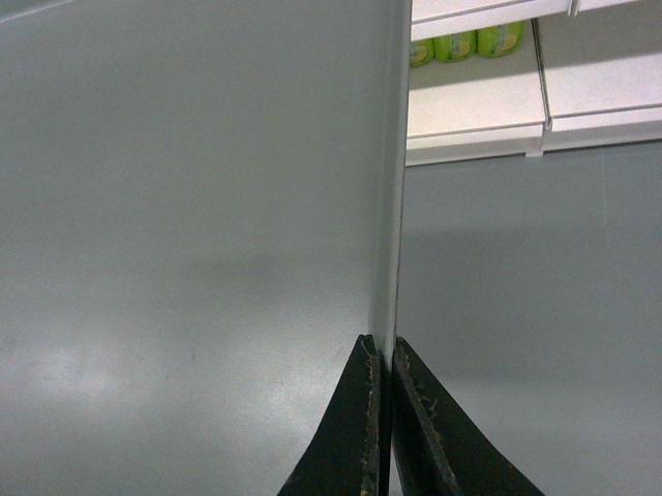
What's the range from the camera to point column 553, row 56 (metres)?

Roughly 0.914 metres.

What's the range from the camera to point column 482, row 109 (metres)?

Roughly 0.930 metres.

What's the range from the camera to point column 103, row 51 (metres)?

Roughly 0.175 metres.

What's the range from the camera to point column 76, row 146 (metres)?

Roughly 0.163 metres.

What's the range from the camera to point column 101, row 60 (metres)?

Roughly 0.174 metres.

